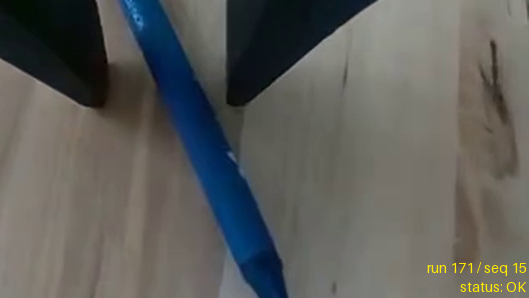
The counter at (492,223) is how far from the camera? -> 10.5 cm
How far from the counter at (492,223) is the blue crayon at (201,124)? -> 5.9 cm
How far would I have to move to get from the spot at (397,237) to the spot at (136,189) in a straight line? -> 5.0 cm
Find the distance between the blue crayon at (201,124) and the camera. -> 10.1 cm
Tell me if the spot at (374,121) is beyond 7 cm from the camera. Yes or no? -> yes
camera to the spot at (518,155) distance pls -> 11.1 cm
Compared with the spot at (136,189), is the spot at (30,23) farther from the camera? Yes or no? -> no
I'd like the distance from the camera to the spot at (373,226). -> 10.2 cm
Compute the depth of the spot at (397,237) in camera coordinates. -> 10.2 cm
